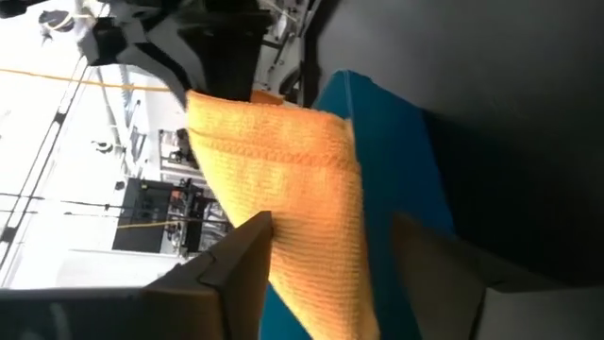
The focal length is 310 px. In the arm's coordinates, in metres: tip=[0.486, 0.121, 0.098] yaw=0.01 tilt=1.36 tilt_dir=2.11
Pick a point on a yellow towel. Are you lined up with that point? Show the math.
Yellow towel: at (274, 150)
Where the gripper would land if lowered vertically: (332, 226)
Error right in the picture ~ 0.002 m
Error up in the picture ~ 0.026 m
Picture right, in the arm's axes = (cos(yaw), sin(yaw)) = (cos(0.01), sin(0.01)) = (1.000, 0.010)
Picture up, in the arm's axes = (-sin(yaw), cos(yaw)) = (-0.010, 1.000)
Move = error right * picture right + error up * picture up = 0.002 * (1.000, 0.010) + 0.026 * (-0.010, 1.000) = (0.002, 0.026) m
Goal = tip + move = (0.486, 0.121) + (0.002, 0.026) = (0.488, 0.147) m
Length of the move = sqrt(0.002**2 + 0.026**2) = 0.026 m
Lined up (within 0.02 m)? 0.026 >= 0.02, so no
